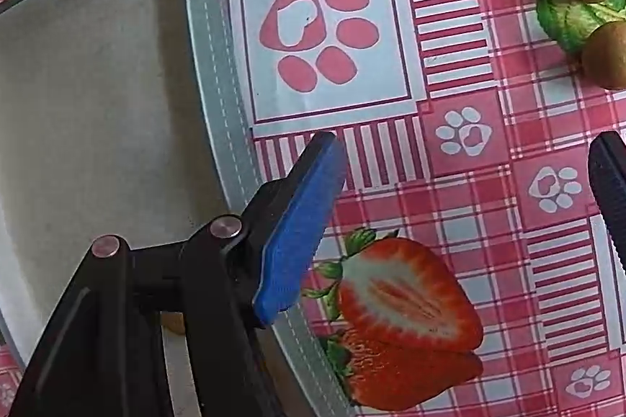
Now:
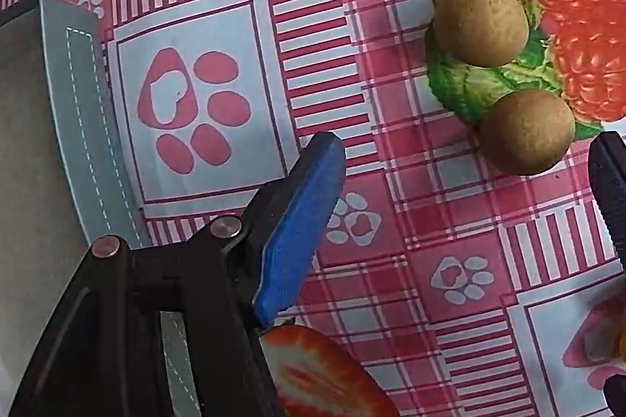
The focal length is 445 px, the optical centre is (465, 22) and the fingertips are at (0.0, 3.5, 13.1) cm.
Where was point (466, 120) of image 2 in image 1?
[566, 48]
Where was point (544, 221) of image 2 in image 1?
[625, 138]
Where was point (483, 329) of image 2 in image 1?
[568, 238]
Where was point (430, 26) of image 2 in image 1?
out of view
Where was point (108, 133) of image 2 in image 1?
[229, 54]
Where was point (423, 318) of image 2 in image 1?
[519, 226]
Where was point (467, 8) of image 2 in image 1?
out of view
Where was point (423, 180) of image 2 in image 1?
[530, 97]
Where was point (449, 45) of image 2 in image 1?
out of view
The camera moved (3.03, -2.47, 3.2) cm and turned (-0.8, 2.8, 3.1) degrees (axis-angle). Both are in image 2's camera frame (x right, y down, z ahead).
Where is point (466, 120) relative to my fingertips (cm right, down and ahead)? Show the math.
Match in image 1: (566, 48)
Lens distortion: small
Without the rotation = (566, 48) rotated by (0.8, -2.8, -3.1) degrees = (544, 37)
Disparity in y = 37 - 120 = -83 px
Pixels from centre = 37 - 22 = 15 px
Depth = (focal length × move down - pixels from centre × move ahead) / disparity = (445 × (-2.47) - 15 × 3.2) / (-83) = (-1099.15 - 48) / (-83) = -1147.15 / (-83) = 13.8 cm
Right of the camera = (x - centre x) × depth / focal length = (466 - 465) × 13.8 / 445 = 0.0 cm
Down from the camera = (y - centre y) × depth / focal length = (120 - 22) × 13.8 / 445 = 3.0 cm
From the fingertips = (right, down, depth) - fingertips = (0.0, 3.0, 13.8) - (0.0, 3.5, 13.1) = (0.0, -0.5, 0.7) cm
Between the fingers? maybe
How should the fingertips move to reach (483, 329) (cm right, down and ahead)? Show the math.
Match in image 1: (568, 238)
Lens distortion: too large to triangulate
Estimated depth ≈ 12.3 cm
Right of the camera ≈ 0.6 cm
Down from the camera ≈ 10.3 cm
From the fingertips = (right, down, depth) - fingertips = (0.6, 10.3, 12.3) - (0.0, 3.5, 13.1) = (0.6, 6.8, -0.8) cm
Between the fingers? no
